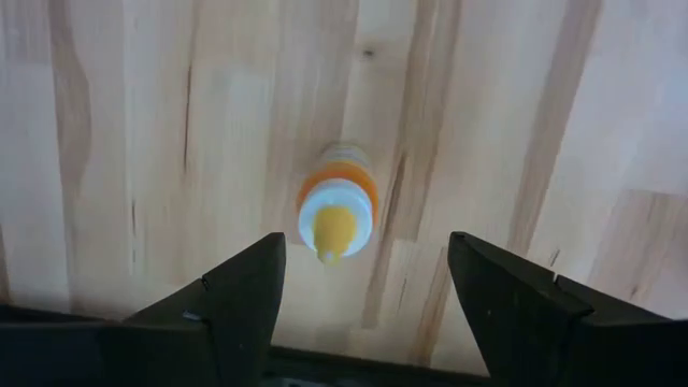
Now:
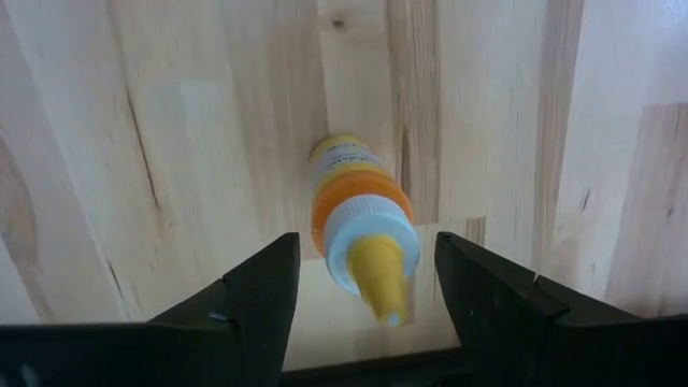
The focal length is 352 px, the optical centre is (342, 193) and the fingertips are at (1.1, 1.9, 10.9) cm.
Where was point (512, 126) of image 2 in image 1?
[498, 173]
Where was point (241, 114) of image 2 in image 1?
[273, 108]
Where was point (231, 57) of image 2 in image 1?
[277, 60]
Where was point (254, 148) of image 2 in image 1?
[276, 139]
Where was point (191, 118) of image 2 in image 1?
[233, 102]
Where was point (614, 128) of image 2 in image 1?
[591, 200]
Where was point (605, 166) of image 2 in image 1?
[578, 231]
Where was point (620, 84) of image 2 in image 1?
[603, 162]
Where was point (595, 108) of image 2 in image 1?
[576, 177]
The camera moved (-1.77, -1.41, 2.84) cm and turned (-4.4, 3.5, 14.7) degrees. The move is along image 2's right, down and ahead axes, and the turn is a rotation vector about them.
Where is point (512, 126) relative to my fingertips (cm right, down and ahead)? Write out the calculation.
Match in image 1: (498, 173)
Lens distortion: small
Without the rotation = (498, 173) rotated by (4.4, -3.5, -14.7) degrees = (461, 111)
Shift in x = 461 - 512 = -51 px
Pixels from centre = 461 - 342 = 119 px
Depth = (focal length × move right - pixels from centre × move ahead) / shift = (352 × (-1.77) - 119 × 2.84) / (-51) = (-623.04 - 337.96) / (-51) = -961 / (-51) = 18.8 cm
Right of the camera ≈ 9.2 cm
Down from the camera ≈ -3.7 cm
Offset = (right, down, depth) - fingertips = (9.2, -3.7, 18.8) - (1.1, 1.9, 10.9) = (8.1, -5.6, 7.9) cm
Between the fingers? no
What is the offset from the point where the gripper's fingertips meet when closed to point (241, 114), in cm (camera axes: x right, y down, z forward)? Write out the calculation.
Match in image 1: (273, 108)
Lens distortion: small
Without the rotation = (273, 108) rotated by (4.4, -3.5, -14.7) degrees = (225, 102)
Shift in x = 225 - 241 = -16 px
Pixels from centre = 225 - 342 = -117 px
Depth = (focal length × move right - pixels from centre × move ahead) / shift = (352 × (-1.77) - (-117) × 2.84) / (-16) = (-623.04 - (-332.28)) / (-16) = -290.76 / (-16) = 18.2 cm
Right of the camera = (x - centre x) × depth / focal length = (241 - 342) × 18.2 / 352 = -5.2 cm
Down from the camera = (y - centre y) × depth / focal length = (114 - 193) × 18.2 / 352 = -4.1 cm
Offset = (right, down, depth) - fingertips = (-5.2, -4.1, 18.2) - (1.1, 1.9, 10.9) = (-6.3, -6.0, 7.3) cm
Between the fingers? no
